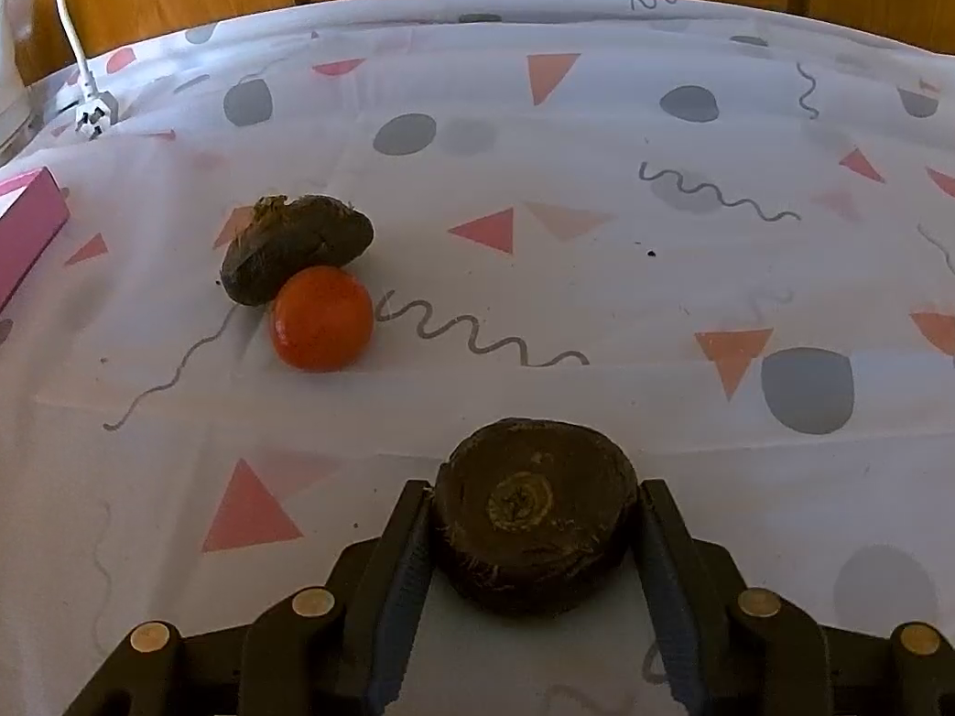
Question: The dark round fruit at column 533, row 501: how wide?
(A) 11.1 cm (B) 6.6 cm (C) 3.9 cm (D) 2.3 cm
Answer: C

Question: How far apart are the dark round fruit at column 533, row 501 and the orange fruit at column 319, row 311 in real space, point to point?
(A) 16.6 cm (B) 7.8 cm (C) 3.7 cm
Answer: B

